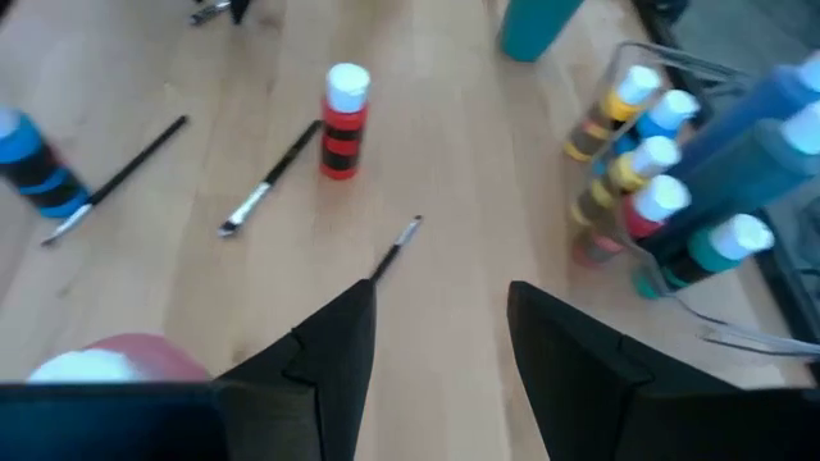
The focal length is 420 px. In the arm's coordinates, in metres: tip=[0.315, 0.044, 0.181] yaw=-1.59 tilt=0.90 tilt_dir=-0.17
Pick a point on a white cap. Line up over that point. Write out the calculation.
White cap: pixel (349, 77)
Where the gripper would land: (371, 400)
Gap right in the picture ≈ -0.034 m
Gap up in the picture ≈ 0.188 m
Picture right, in the arm's axes = (cos(yaw), sin(yaw)) = (cos(-1.59), sin(-1.59)) = (-0.019, -1.000)
Picture up, in the arm's axes = (-sin(yaw), cos(yaw)) = (1.000, -0.019)
Move = gap right × picture right + gap up × picture up = -0.034 × (-0.019, -1.000) + 0.188 × (1.000, -0.019) = (0.189, 0.030) m
New position = tip + move = (0.315, 0.044) + (0.189, 0.030) = (0.504, 0.074) m
Distance to move = √(0.189² + 0.030²) = 0.191 m
Lined up before the move (within 0.02 m)? 0.191 ≥ 0.02, so no
